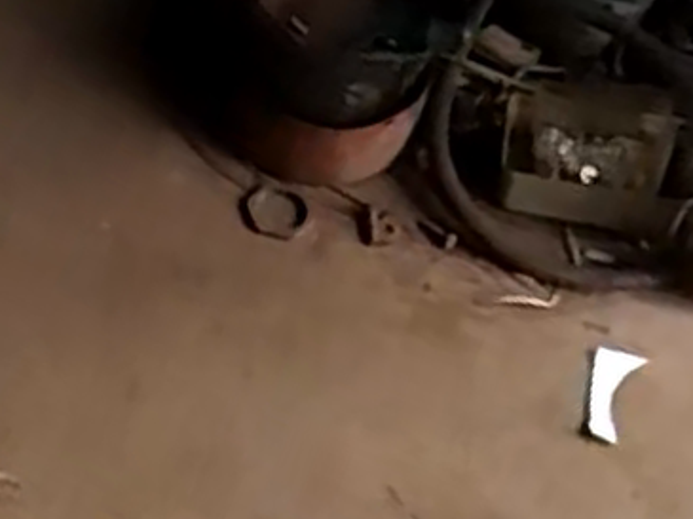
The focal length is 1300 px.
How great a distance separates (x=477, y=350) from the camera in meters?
1.11

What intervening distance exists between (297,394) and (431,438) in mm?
111

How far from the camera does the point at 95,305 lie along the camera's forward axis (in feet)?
3.50

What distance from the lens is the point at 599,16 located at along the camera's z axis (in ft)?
4.06

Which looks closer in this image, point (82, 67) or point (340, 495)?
point (340, 495)

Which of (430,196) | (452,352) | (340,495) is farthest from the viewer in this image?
(430,196)

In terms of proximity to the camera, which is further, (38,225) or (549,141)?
(549,141)

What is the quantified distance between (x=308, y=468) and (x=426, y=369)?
5.61 inches

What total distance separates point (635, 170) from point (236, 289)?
14.71 inches

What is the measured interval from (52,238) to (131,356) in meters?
0.14

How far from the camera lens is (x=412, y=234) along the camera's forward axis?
1177 millimetres

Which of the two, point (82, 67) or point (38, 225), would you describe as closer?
point (38, 225)

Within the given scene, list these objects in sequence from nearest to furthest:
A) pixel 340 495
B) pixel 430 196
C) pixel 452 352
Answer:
pixel 340 495, pixel 452 352, pixel 430 196

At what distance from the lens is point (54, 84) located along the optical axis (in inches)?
48.90

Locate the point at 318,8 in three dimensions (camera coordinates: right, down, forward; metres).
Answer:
(-0.025, -0.216, 1.135)

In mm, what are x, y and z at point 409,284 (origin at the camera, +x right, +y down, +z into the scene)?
(53, 21, 1141)

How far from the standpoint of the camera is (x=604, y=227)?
1.21 metres

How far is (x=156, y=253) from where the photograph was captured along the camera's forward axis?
3.626ft

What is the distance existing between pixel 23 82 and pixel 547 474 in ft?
2.01

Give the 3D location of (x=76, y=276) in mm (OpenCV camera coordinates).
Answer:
(-227, 14, 1080)

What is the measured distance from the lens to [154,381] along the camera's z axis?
1.03 m

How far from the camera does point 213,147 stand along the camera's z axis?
120.5 centimetres

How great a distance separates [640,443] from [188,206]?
42.5 cm
